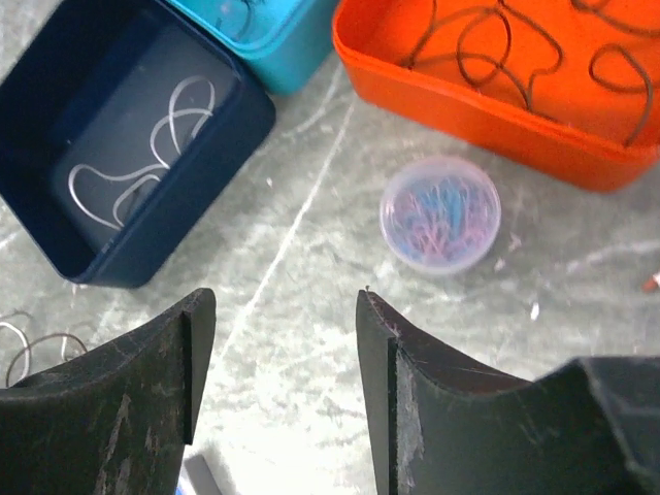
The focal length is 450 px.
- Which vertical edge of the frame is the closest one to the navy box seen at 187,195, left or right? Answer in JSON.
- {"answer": "left"}
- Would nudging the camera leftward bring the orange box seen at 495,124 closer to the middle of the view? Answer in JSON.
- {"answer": "no"}
